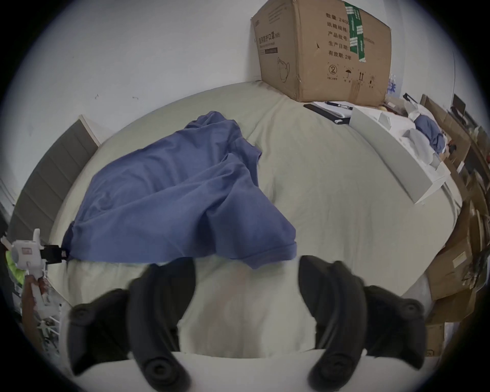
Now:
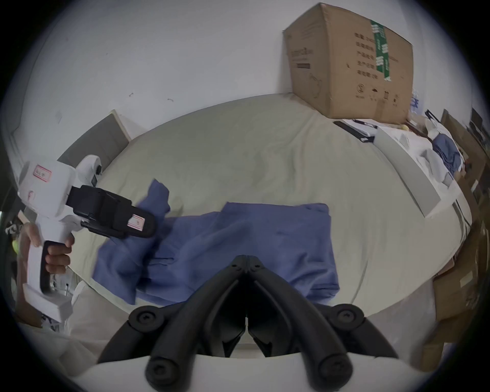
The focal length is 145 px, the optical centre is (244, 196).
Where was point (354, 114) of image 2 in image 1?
[326, 97]
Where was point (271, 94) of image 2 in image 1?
[239, 83]
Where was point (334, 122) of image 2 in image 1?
[305, 106]
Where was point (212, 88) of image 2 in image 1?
[177, 82]
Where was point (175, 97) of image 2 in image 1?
[141, 95]
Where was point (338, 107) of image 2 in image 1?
[308, 89]
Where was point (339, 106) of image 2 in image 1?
[309, 89]
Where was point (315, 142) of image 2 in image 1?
[282, 125]
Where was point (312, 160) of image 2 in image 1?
[279, 145]
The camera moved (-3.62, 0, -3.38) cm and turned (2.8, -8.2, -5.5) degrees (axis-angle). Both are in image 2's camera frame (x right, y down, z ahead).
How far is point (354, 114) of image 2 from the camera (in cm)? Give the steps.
Match in image 1: (326, 97)
Lens distortion: too large to triangulate
Depth by eye ≈ 43.2 cm
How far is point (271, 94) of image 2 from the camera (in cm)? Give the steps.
Match in image 1: (239, 83)
Lens distortion: too large to triangulate
Depth by eye ≈ 86.8 cm
